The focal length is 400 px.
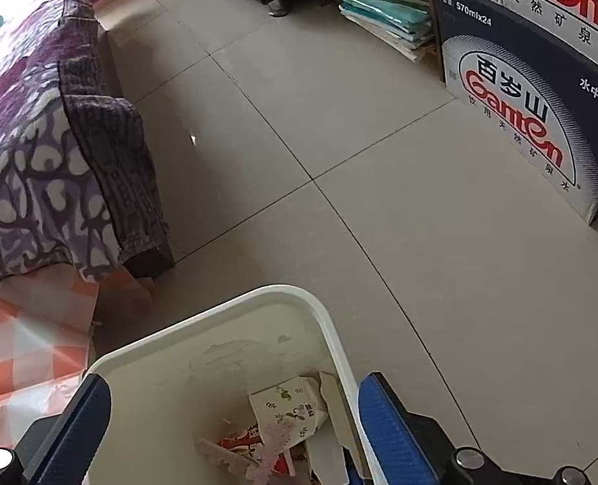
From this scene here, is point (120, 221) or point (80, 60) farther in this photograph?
point (80, 60)

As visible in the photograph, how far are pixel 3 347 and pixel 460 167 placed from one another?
2.268 ft

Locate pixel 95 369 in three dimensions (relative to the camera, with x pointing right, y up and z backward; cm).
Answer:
(-16.8, -10.5, -28.6)

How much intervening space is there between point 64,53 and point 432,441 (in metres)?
0.72

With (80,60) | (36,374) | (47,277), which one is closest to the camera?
(36,374)

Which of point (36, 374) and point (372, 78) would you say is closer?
point (36, 374)

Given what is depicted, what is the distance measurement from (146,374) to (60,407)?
9.1 cm

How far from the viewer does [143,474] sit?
0.30 metres

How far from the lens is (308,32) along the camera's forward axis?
911 mm

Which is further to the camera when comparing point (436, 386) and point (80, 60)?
point (80, 60)

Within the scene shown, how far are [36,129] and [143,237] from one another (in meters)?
0.21

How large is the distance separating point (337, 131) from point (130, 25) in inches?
49.74

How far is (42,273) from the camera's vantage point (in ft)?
1.55

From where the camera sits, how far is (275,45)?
3.023ft

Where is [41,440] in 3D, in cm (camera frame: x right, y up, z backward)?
(-5.9, -4.6, -6.9)

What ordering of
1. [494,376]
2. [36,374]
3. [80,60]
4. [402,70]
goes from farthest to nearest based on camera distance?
[402,70] → [80,60] → [494,376] → [36,374]

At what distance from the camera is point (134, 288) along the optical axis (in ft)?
1.93

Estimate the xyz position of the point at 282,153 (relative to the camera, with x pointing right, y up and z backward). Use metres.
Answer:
(-0.027, 0.163, -0.717)

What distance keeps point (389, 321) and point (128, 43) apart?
1.39m

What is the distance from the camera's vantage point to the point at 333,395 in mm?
403

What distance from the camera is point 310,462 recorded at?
37.7 centimetres

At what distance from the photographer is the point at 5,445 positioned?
0.894 ft

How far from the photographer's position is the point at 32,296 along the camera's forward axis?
0.44m
